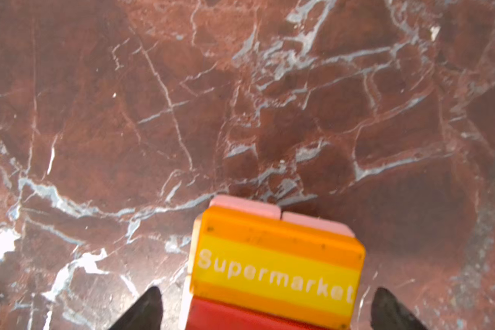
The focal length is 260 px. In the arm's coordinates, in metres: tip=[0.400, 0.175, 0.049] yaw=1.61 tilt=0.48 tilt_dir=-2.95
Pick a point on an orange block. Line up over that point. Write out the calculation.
Orange block: at (276, 265)
Where the gripper would land: (261, 299)
Gap right in the image ≈ 0.006 m
Gap up in the image ≈ 0.015 m
Image right, in the arm's axes = (cos(yaw), sin(yaw)) = (cos(1.61), sin(1.61)) = (-0.039, 0.999)
Image up, in the arm's axes = (-sin(yaw), cos(yaw)) = (-0.999, -0.039)
Move = gap right * image right + gap up * image up = 0.006 * (-0.039, 0.999) + 0.015 * (-0.999, -0.039) = (-0.015, 0.005) m
Goal = tip + move = (0.400, 0.175) + (-0.015, 0.005) = (0.385, 0.180) m
Distance to move = sqrt((-0.015)^2 + 0.005^2) = 0.016 m
Lined up already (within 0.02 m)? 0.016 < 0.02, so yes
